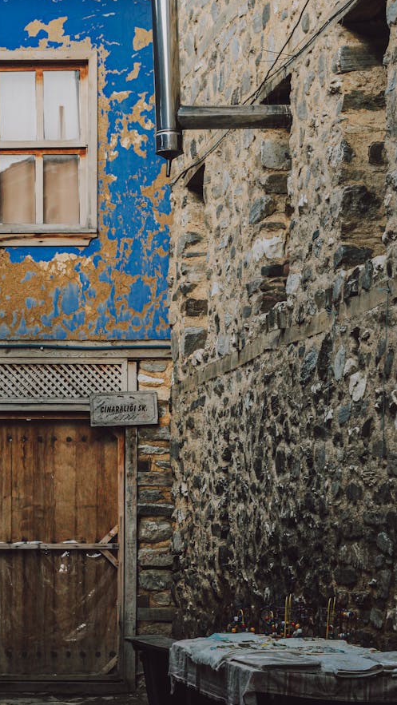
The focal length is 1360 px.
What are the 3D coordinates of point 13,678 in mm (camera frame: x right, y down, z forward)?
(-1540, 2705, 11150)

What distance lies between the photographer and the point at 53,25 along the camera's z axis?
37.8 ft

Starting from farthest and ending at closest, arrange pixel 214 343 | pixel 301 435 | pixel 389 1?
pixel 214 343, pixel 301 435, pixel 389 1

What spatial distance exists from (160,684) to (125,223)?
15.9ft

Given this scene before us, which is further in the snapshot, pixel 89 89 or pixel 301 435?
pixel 89 89

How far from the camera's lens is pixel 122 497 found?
11.3m

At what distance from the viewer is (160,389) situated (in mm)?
11278

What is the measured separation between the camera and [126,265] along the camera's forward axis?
37.4 ft

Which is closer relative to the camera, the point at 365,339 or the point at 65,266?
the point at 365,339

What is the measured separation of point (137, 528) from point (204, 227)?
2536mm

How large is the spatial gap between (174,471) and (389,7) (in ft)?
18.2

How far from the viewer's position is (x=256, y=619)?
8.27 meters

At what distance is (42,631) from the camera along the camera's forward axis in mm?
11230

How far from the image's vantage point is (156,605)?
11.1 meters

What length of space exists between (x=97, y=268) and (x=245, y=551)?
3576 mm

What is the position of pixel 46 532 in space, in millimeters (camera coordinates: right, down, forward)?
(-1273, 1505, 11312)

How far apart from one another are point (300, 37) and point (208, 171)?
2483 mm

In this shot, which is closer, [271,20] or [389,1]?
[389,1]

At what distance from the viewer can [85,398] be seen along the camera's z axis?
1127 centimetres

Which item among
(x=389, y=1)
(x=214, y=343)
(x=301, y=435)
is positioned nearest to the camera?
(x=389, y=1)

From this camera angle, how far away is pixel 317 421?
23.4 feet

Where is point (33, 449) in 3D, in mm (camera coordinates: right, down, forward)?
(-1384, 813, 11390)

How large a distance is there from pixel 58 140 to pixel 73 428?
242 centimetres
